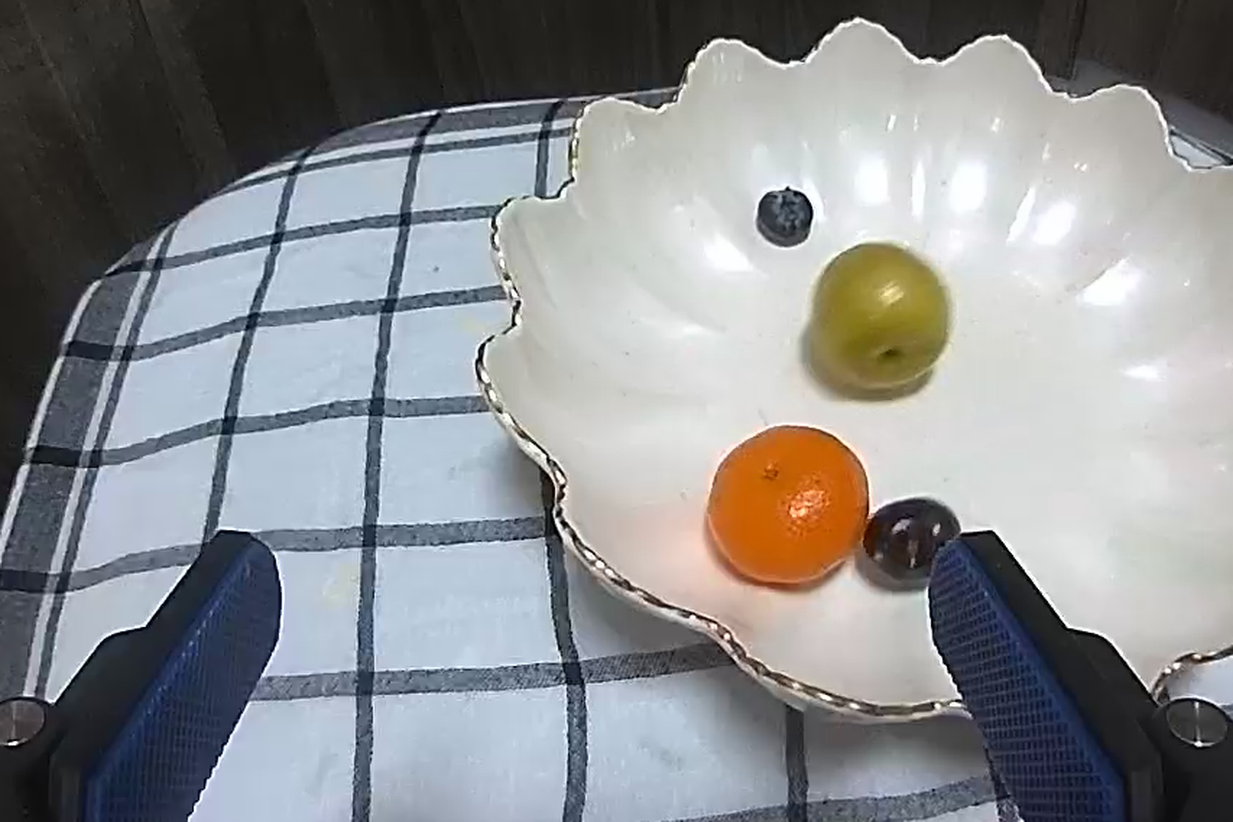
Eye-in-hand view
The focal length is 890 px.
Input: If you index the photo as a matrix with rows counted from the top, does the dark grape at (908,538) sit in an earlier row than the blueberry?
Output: no
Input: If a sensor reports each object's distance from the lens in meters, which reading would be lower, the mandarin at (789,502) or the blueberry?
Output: the mandarin
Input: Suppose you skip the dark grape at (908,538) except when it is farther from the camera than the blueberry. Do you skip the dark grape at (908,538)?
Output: yes
